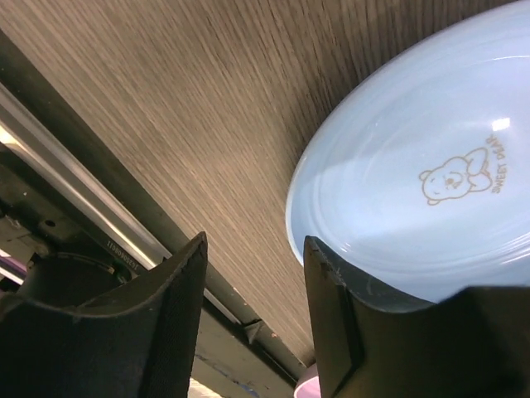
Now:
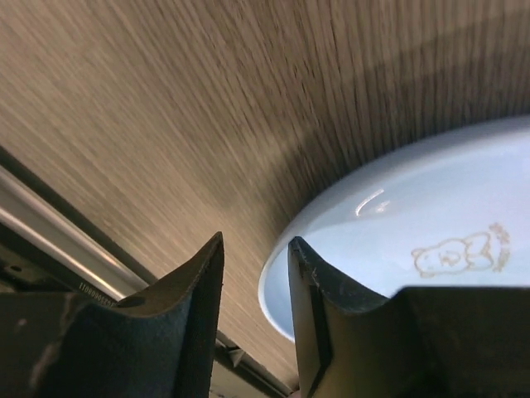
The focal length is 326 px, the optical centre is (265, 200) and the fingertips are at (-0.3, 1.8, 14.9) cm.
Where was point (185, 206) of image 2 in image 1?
[214, 141]
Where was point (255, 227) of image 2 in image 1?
[277, 159]
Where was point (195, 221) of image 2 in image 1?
[222, 158]
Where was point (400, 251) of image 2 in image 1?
[409, 178]
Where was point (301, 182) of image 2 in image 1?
[319, 104]
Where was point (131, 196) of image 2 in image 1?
[165, 134]
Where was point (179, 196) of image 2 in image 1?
[209, 129]
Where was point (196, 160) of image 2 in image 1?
[227, 88]
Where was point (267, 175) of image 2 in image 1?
[290, 100]
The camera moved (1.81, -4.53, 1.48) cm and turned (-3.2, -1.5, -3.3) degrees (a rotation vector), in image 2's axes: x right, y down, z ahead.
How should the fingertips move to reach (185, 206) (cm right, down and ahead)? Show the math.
Same point in image 1: (214, 141)
Lens distortion: small
Without the rotation = (214, 141) rotated by (3.2, 1.5, 3.3) degrees = (226, 120)
Shift in y = 120 - 206 = -86 px
Pixels from centre = 120 - 200 = -80 px
Depth = (focal length * move down - pixels from centre * move ahead) / shift = (326 * (-4.53) - (-80) * 1.48) / (-86) = (-1476.78 - (-118.4)) / (-86) = -1358.38 / (-86) = 15.8 cm
Right of the camera = (x - centre x) * depth / focal length = (185 - 265) * 15.8 / 326 = -3.9 cm
Down from the camera = (y - centre y) * depth / focal length = (206 - 200) * 15.8 / 326 = 0.3 cm
Offset = (right, down, depth) - fingertips = (-3.9, 0.3, 15.8) - (-0.3, 1.8, 14.9) = (-3.6, -1.5, 0.9) cm
Would closing now pinch that exact spot? no
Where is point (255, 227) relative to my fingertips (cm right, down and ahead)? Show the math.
Same point in image 1: (277, 159)
Lens distortion: small
Without the rotation = (277, 159) rotated by (3.2, 1.5, 3.3) degrees = (289, 141)
Shift in y = 141 - 227 = -86 px
Pixels from centre = 141 - 200 = -59 px
Depth = (focal length * move down - pixels from centre * move ahead) / shift = (326 * (-4.53) - (-59) * 1.48) / (-86) = (-1476.78 - (-87.32)) / (-86) = -1389.46 / (-86) = 16.2 cm
Right of the camera = (x - centre x) * depth / focal length = (255 - 265) * 16.2 / 326 = -0.5 cm
Down from the camera = (y - centre y) * depth / focal length = (227 - 200) * 16.2 / 326 = 1.3 cm
Offset = (right, down, depth) - fingertips = (-0.5, 1.3, 16.2) - (-0.3, 1.8, 14.9) = (-0.2, -0.5, 1.3) cm
Would closing now pinch that exact spot? maybe
